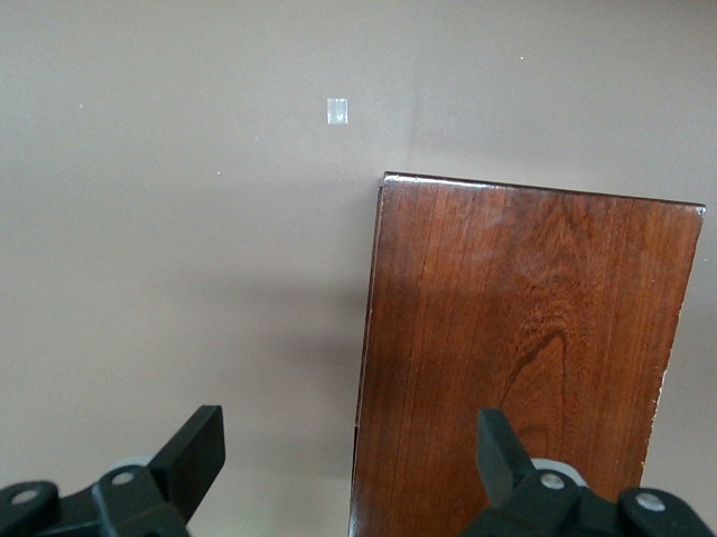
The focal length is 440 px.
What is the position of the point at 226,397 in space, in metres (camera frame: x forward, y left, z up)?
(0.599, 0.187, -0.172)

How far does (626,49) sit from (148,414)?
2.549 feet

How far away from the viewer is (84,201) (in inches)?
21.79

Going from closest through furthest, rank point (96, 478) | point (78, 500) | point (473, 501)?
point (78, 500) → point (473, 501) → point (96, 478)

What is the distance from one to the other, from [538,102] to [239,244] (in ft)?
1.35

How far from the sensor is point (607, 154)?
0.53 metres

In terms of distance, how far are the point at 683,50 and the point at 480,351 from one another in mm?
459

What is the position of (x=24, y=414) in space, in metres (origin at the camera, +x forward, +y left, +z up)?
(0.608, 0.478, -0.200)

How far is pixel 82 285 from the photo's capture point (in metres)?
0.57

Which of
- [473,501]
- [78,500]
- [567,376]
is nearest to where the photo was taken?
[78,500]

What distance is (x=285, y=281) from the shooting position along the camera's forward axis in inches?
22.38

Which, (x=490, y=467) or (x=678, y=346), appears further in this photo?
(x=678, y=346)

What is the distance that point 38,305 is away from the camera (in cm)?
58.0

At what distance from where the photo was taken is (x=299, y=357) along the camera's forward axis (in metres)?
0.59

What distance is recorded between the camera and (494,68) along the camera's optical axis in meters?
0.52

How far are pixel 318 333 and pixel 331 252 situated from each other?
11.1 cm

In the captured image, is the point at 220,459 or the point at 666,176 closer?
the point at 220,459

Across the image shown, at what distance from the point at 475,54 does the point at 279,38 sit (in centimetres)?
23.5

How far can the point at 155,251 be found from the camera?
0.56 metres

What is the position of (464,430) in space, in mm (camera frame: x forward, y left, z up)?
(375, -89, -136)

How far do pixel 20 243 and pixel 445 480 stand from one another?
0.60 meters

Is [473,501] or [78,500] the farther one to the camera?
[473,501]

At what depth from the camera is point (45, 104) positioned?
0.53 meters
